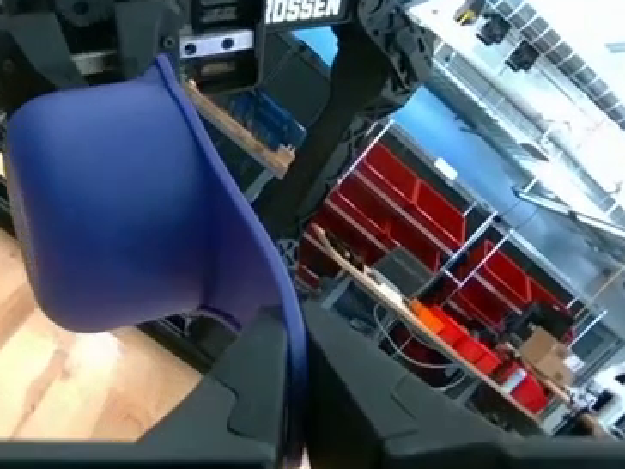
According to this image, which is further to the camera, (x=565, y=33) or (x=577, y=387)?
(x=565, y=33)

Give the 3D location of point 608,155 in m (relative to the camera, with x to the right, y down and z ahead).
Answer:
(2.129, -0.578, 4.413)

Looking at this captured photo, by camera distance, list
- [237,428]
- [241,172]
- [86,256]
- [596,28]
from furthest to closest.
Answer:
[596,28], [241,172], [86,256], [237,428]

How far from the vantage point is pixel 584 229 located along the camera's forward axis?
4.757m

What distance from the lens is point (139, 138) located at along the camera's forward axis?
0.120m

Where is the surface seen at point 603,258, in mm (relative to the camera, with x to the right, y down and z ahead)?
(2275, 190, 4800)

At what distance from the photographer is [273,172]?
8.517ft

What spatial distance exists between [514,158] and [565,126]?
1.454 feet

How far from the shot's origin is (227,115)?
2576 mm

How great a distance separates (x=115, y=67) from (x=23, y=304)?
0.315m

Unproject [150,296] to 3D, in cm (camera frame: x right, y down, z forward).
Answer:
(-3.8, 1.5, 12.7)

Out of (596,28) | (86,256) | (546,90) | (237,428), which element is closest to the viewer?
(237,428)

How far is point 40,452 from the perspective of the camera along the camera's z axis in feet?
0.109

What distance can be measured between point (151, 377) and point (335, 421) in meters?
0.499

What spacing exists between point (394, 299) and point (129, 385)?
302.2cm

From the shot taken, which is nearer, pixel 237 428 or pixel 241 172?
pixel 237 428

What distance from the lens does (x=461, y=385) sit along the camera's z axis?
366.3 cm

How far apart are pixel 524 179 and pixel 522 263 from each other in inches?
26.08

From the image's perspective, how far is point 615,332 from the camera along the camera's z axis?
464.5 centimetres

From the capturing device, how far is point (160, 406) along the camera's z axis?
0.501 meters

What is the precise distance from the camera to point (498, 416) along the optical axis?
364.8 cm

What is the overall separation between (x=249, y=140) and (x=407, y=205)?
81.18 inches

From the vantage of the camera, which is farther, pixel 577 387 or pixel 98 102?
pixel 577 387
